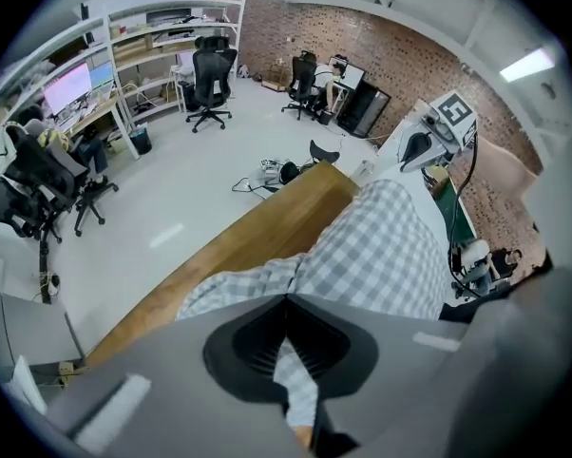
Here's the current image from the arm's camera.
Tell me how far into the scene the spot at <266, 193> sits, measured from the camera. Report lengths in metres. 1.095m.
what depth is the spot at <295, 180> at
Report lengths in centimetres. 46.2cm.
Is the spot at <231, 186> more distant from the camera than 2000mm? No.
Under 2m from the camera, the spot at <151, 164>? Yes.
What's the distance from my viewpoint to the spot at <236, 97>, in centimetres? 190.4cm.
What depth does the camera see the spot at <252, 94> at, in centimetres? 208.2cm.
